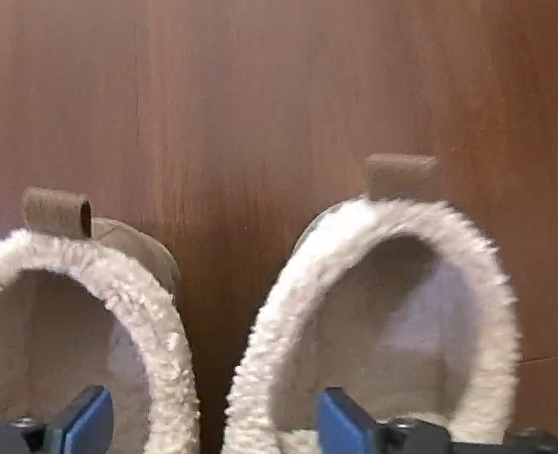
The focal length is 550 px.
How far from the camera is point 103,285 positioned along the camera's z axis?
0.495 feet

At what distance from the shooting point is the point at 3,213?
0.242 metres

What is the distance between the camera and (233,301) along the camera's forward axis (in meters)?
0.250

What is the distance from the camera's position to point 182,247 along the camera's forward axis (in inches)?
10.00
